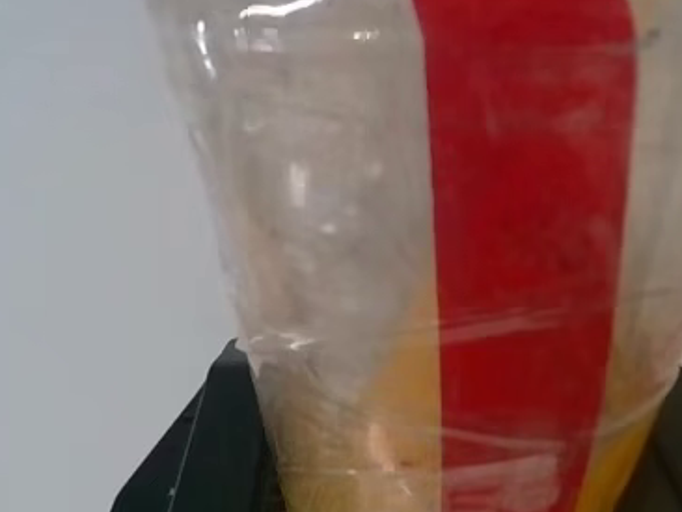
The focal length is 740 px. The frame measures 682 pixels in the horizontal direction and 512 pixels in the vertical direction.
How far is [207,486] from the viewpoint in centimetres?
6.3

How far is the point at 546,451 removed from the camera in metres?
0.06

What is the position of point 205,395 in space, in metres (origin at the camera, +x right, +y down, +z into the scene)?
(-0.013, 0.014, 0.073)

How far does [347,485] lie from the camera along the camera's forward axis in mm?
67

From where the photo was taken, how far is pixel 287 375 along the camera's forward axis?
65 millimetres

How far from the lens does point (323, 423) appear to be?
0.215 ft

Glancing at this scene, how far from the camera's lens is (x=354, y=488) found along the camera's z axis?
67 mm

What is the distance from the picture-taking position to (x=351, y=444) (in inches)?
2.56

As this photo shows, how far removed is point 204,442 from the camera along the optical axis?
2.64 inches

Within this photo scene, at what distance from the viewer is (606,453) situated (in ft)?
0.20
